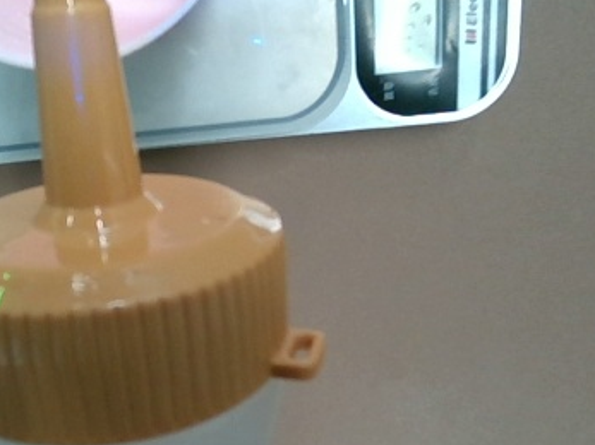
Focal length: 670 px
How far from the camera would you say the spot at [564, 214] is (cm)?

Roughly 26.7 cm from the viewpoint.

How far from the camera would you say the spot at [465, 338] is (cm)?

Roughly 28.0 cm from the viewpoint.

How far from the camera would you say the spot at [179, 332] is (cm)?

Roughly 7.4 cm from the viewpoint.

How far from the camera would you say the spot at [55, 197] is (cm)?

Roughly 8.4 cm from the viewpoint.

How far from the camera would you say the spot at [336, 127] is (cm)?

Roughly 23.5 cm from the viewpoint.

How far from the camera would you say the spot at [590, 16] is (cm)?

Roughly 25.0 cm from the viewpoint.

